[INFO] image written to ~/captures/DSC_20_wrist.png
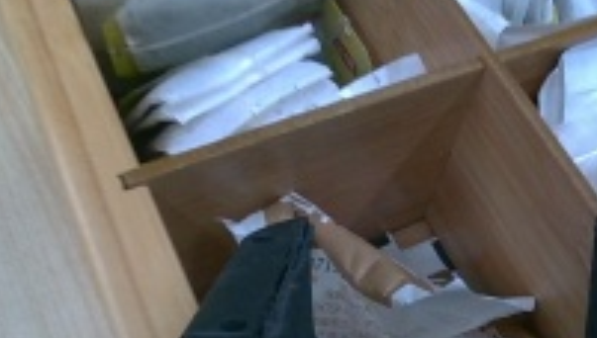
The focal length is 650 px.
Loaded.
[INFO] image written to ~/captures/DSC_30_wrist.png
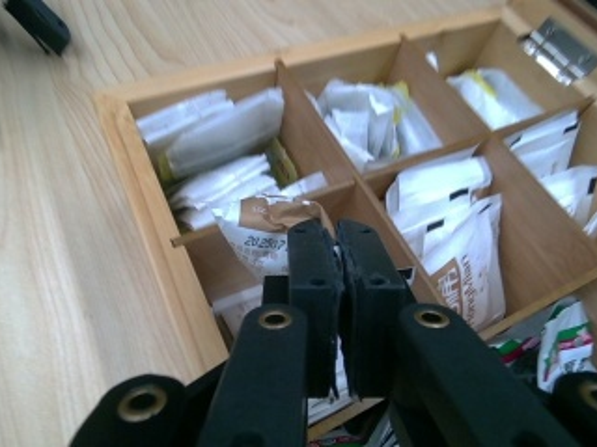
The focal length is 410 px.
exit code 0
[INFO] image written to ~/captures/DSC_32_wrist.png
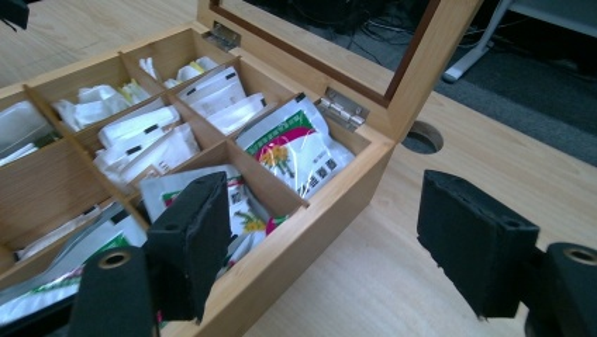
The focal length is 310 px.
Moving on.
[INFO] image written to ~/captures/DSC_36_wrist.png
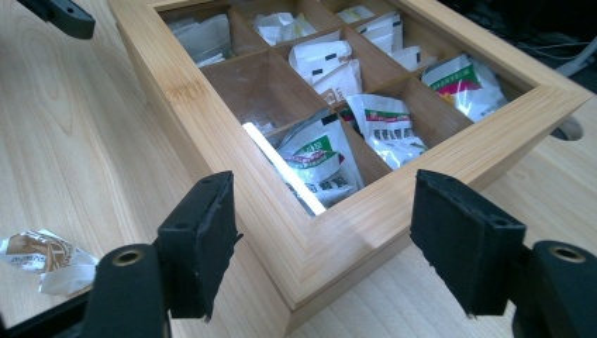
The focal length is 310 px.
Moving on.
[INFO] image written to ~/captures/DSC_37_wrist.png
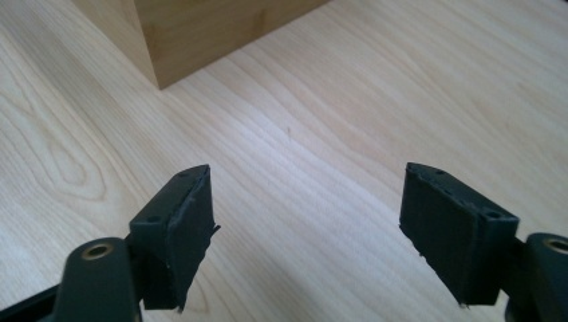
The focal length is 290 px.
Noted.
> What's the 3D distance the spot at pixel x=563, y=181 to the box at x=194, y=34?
26.5cm
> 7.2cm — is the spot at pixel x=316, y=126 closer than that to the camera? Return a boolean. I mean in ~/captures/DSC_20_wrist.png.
false
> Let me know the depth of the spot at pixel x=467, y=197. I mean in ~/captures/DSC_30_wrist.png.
17.3cm
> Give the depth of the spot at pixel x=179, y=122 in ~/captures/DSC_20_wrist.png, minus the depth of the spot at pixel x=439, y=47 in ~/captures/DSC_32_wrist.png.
-3.1cm
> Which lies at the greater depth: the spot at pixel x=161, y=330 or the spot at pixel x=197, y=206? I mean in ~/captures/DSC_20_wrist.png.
the spot at pixel x=197, y=206
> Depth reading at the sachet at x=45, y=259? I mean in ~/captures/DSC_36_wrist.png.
16.5cm
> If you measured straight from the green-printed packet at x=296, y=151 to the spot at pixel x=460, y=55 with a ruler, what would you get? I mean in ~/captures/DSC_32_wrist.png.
180.3cm
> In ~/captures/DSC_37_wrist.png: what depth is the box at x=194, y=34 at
16.9cm
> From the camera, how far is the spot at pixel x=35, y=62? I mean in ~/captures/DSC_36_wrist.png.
29.5cm
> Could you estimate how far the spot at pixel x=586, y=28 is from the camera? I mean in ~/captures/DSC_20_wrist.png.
13.2cm
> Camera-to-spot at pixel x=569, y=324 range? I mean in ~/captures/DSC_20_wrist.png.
12.3cm
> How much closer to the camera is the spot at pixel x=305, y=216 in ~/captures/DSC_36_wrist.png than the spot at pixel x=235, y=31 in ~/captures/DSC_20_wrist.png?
4.0cm
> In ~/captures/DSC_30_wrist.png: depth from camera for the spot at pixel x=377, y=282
7.8cm
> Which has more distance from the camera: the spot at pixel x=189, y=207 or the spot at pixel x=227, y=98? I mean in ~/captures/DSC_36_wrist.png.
the spot at pixel x=227, y=98
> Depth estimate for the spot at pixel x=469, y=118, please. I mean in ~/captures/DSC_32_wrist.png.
34.1cm
